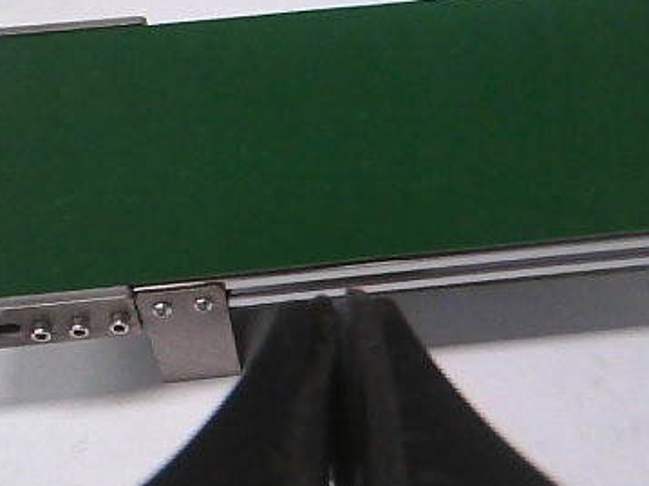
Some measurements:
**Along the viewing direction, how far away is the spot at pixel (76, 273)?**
The spot at pixel (76, 273) sits about 34.0 centimetres away.

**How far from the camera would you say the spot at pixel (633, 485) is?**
Around 36.0 centimetres.

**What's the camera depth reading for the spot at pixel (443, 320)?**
Close to 40.5 centimetres.

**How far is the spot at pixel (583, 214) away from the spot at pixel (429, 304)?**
They're about 9.2 centimetres apart.

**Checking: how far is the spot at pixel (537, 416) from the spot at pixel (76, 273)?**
About 19.6 centimetres, straight-line.

